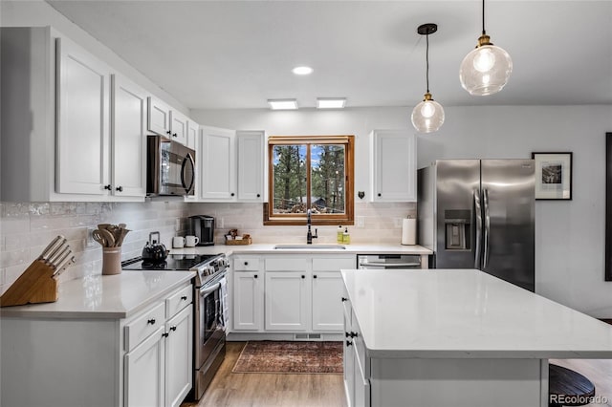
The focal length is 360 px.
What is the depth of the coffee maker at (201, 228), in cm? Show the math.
Edge pixels: (201, 214), (201, 245)
Real size ≈ 34.2 cm
Apparent size = 245 − 214 = 31 px
Depth = focal length × real size ÷ apparent size = 360 × 34.2 ÷ 31 = 397.2 cm
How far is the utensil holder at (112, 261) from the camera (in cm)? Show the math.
Edge pixels: (111, 247), (111, 275)
Real size ≈ 18.2 cm
Apparent size = 275 − 247 = 28 px
Depth = focal length × real size ÷ apparent size = 360 × 18.2 ÷ 28 = 234.0 cm
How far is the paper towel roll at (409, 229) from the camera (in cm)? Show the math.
Edge pixels: (409, 217), (409, 245)
Real size ≈ 30.3 cm
Apparent size = 245 − 217 = 28 px
Depth = focal length × real size ÷ apparent size = 360 × 30.3 ÷ 28 = 389.6 cm
